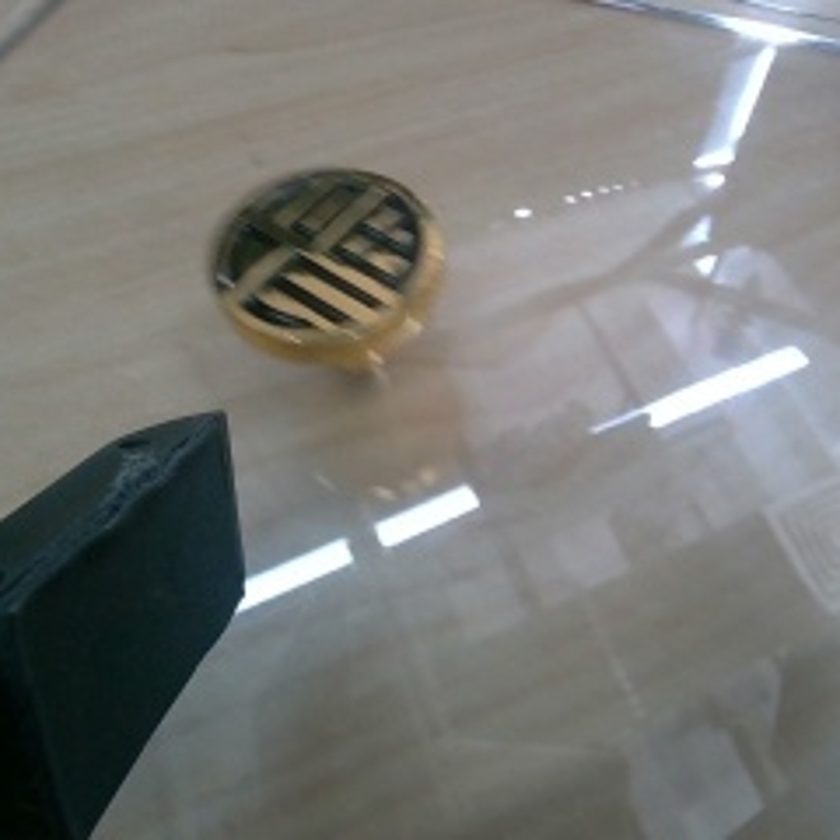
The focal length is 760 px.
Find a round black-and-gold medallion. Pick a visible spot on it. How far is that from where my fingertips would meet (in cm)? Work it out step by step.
Where the fingertips would meet: at (593, 471), depth: about 11.4 cm
Round black-and-gold medallion: at (330, 239), depth: about 10.9 cm
Forward = object depth - fingertip depth = 10.9 - 11.4 = -0.5 cm
Right of the fingertips: about -3.8 cm
Down from the fingertips: about -3.4 cm
Straight-line distance = sqrt(forward^2 + right^2 + down^2) = sqrt((-0.5)^2 + (-3.8)^2 + (-3.4)^2) = 5.1 cm
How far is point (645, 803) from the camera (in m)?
0.10
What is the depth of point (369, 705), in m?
0.11
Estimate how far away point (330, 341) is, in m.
0.10
